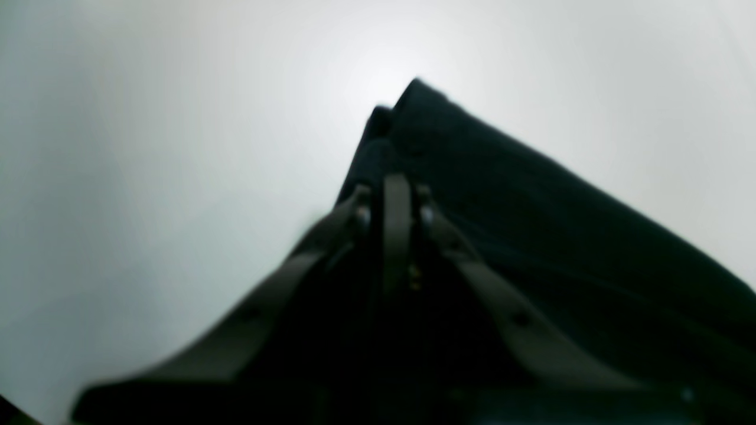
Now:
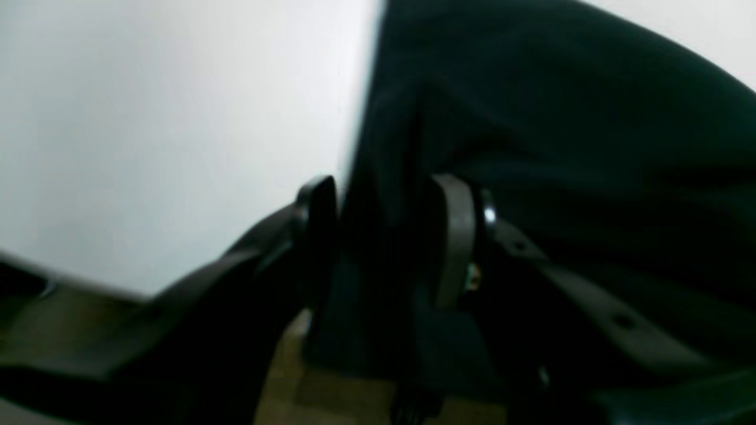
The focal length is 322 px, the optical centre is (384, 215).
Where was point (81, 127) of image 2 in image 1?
out of view
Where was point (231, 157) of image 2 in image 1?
[141, 264]
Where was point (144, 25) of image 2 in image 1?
[72, 109]
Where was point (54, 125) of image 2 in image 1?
out of view
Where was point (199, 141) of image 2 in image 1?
[108, 243]
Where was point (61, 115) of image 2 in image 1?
out of view
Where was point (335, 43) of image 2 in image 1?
[280, 156]
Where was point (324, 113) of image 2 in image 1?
[255, 227]
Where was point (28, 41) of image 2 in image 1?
out of view
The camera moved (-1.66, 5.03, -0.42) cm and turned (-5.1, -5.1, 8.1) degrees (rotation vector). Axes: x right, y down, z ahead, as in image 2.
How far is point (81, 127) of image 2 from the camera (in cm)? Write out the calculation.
In image 1: out of view, so can't triangulate
Depth ≈ 14.7 cm
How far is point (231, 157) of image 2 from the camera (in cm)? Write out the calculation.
In image 1: (141, 264)
Lens distortion: small
Without the rotation = (141, 264) rotated by (5.1, 5.1, -8.1) degrees = (193, 262)
Disparity in y = 262 − 157 = 105 px
Pixels from centre = 262 − 215 = 47 px
Depth = (focal length × move down − pixels from centre × move ahead) ÷ disparity = (322 × 5.03 − 47 × (-0.42)) ÷ 105 = (1619.66 − (-19.74)) ÷ 105 = 1639.4 ÷ 105 = 15.6 cm
